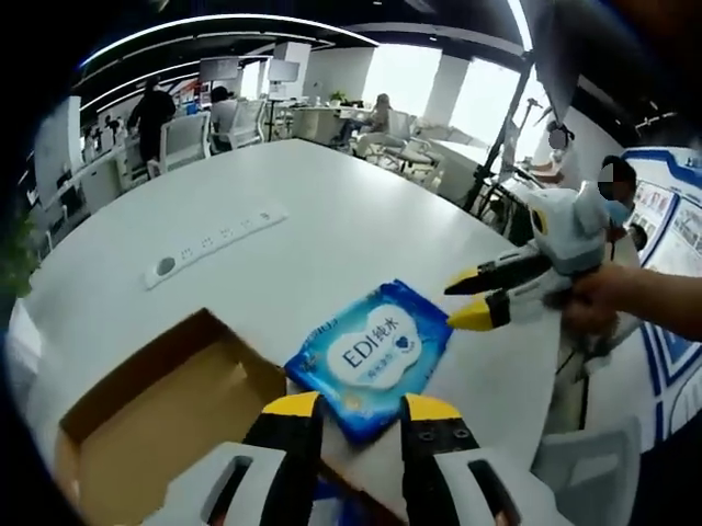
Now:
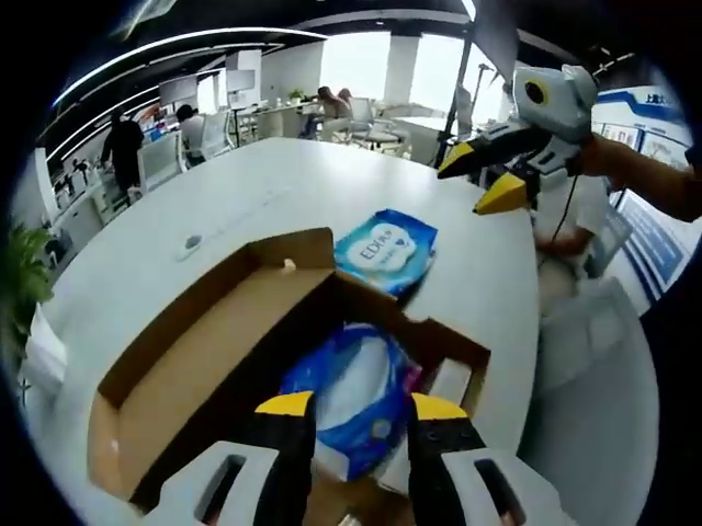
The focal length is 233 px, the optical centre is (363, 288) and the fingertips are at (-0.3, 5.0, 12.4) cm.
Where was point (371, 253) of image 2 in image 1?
[358, 357]
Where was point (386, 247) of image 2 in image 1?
[382, 349]
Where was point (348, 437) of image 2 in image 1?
out of view
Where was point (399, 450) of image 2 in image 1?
out of view
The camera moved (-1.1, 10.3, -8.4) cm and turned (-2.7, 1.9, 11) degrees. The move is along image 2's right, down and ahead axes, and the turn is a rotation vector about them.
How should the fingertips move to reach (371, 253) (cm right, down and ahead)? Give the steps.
Same point in image 1: (358, 357)
Lens distortion: small
With the camera's turn undone = (358, 357) rotated by (2.7, -1.9, -11) degrees = (362, 346)
Disparity in y = 346 - 253 = 93 px
Pixels from centre = 346 - 288 = 58 px
Depth = (focal length * move down - pixels from centre * move ahead) / disparity = (233 * 10.3 - 58 * (-8.4)) / 93 = (2399.9 - (-487.2)) / 93 = 2887.1 / 93 = 31.0 cm
Right of the camera = (x - centre x) * depth / focal length = (371 - 363) * 31.0 / 233 = 1.1 cm
Down from the camera = (y - centre y) * depth / focal length = (253 - 288) * 31.0 / 233 = -4.7 cm
Offset = (right, down, depth) - fingertips = (1.1, -4.7, 31.0) - (-0.3, 5.0, 12.4) = (1.4, -9.7, 18.6) cm
Between the fingers? no
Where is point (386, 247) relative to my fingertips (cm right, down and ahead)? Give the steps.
Same point in image 1: (382, 349)
Lens distortion: small
With the camera's turn undone = (382, 349) rotated by (2.7, -1.9, -11) degrees = (384, 333)
Disparity in y = 333 - 247 = 86 px
Pixels from centre = 333 - 288 = 45 px
Depth = (focal length * move down - pixels from centre * move ahead) / disparity = (233 * 10.3 - 45 * (-8.4)) / 86 = (2399.9 - (-378)) / 86 = 2777.9 / 86 = 32.3 cm
Right of the camera ~ 3.3 cm
Down from the camera ~ -5.8 cm
Offset = (right, down, depth) - fingertips = (3.3, -5.8, 32.3) - (-0.3, 5.0, 12.4) = (3.6, -10.8, 19.9) cm
Between the fingers? no
